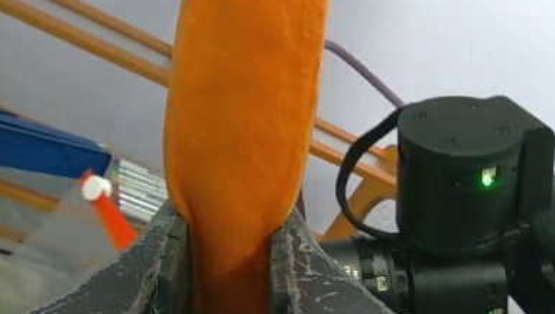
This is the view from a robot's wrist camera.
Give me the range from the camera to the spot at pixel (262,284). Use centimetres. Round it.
9cm
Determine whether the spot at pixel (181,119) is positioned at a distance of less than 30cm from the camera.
Yes
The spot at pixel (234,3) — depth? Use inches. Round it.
4in
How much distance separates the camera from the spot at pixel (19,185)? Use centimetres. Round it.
53cm
